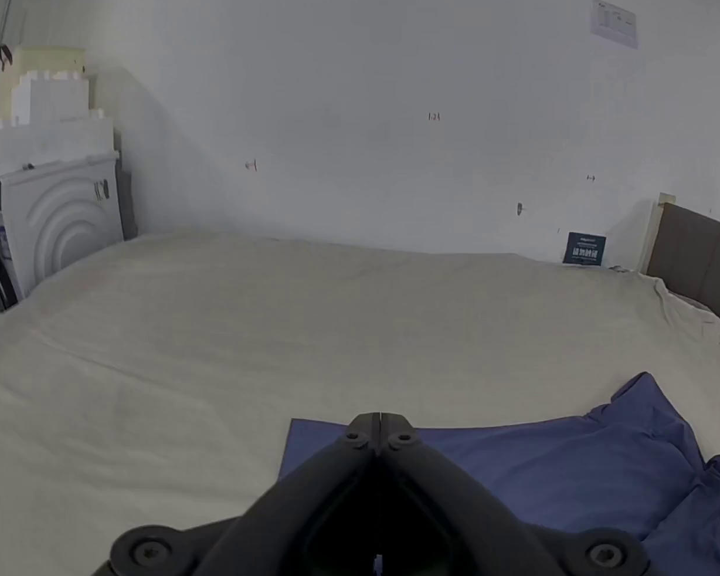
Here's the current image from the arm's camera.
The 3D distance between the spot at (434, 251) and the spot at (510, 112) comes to five hundred sixty-one millimetres.
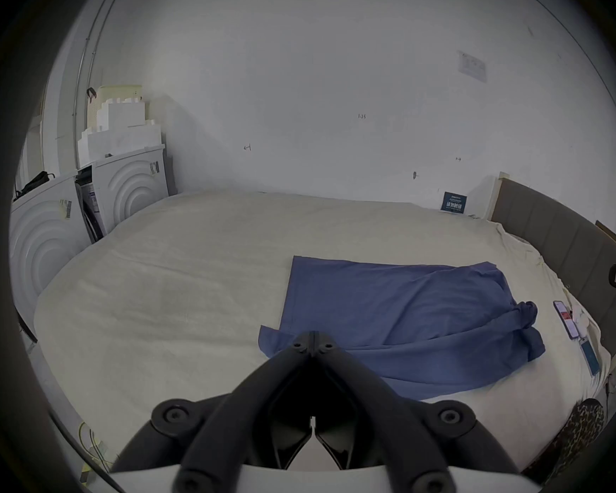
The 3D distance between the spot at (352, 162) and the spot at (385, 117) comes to three hundred thirteen millimetres.
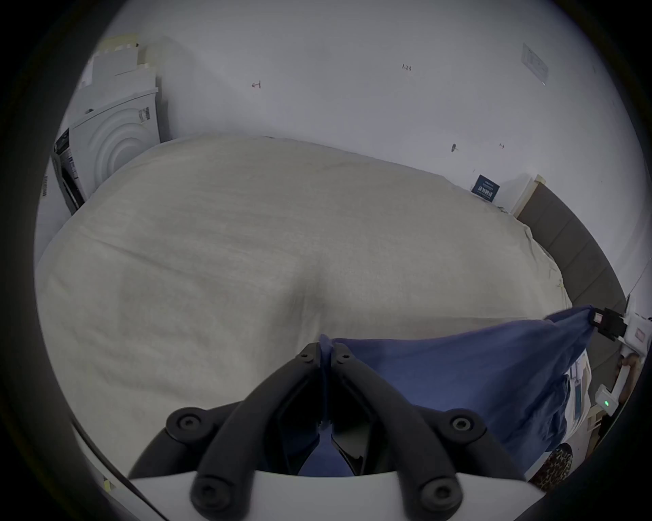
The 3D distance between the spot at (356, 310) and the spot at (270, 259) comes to one hundred forty-one millimetres.
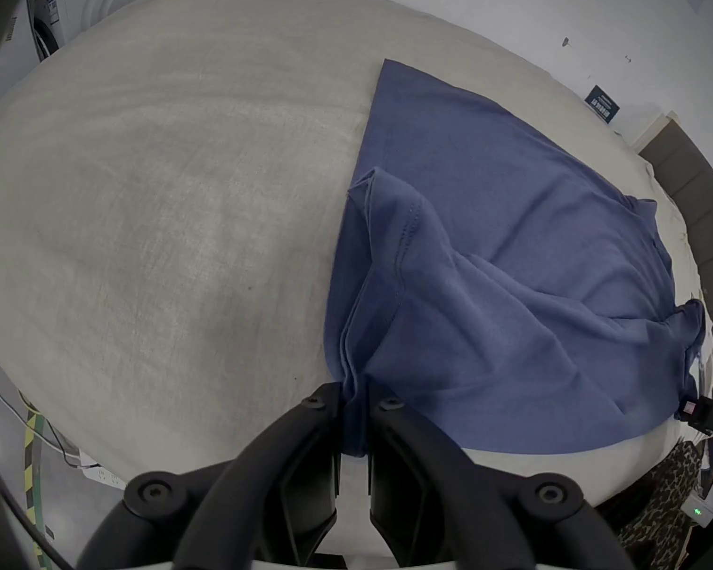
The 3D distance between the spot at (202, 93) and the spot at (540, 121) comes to four hundred twenty-six millimetres.
